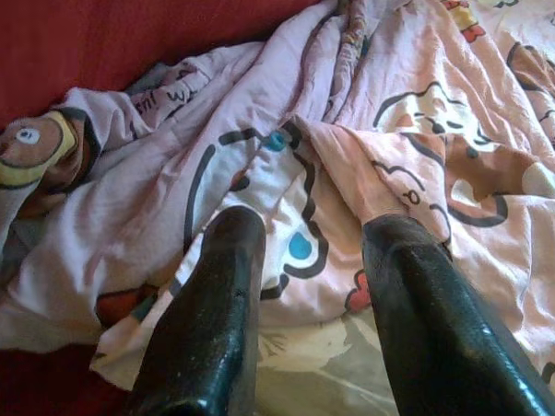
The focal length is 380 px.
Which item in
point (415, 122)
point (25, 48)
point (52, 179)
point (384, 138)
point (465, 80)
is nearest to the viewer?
point (25, 48)

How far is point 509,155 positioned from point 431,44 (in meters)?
0.309

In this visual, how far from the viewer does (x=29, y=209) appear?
0.300 m

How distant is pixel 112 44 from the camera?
0.975 feet

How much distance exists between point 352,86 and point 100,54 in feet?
1.056

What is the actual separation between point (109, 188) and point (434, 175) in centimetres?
29.8

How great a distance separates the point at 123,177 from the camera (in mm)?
315

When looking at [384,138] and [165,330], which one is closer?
[165,330]

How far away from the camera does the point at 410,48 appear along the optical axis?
60.4 centimetres

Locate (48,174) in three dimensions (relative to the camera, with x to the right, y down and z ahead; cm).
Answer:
(-16.5, -2.4, 27.3)

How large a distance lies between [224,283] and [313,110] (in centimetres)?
38.3

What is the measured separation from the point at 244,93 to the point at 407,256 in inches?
13.39

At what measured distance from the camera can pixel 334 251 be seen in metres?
0.350

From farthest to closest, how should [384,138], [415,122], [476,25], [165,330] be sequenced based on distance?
[476,25] > [415,122] > [384,138] > [165,330]

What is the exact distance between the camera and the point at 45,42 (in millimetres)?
235

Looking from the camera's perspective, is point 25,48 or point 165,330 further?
point 25,48

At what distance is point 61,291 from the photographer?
28.2 cm

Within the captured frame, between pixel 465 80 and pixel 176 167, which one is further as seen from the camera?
pixel 465 80

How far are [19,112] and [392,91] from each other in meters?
0.448

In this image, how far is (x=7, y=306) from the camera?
0.278 metres

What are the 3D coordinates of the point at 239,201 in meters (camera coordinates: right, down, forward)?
(-0.034, -0.006, 0.336)

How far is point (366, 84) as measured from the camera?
51.6cm

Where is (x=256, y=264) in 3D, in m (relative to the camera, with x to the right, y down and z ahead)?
(-0.005, 0.013, 0.083)
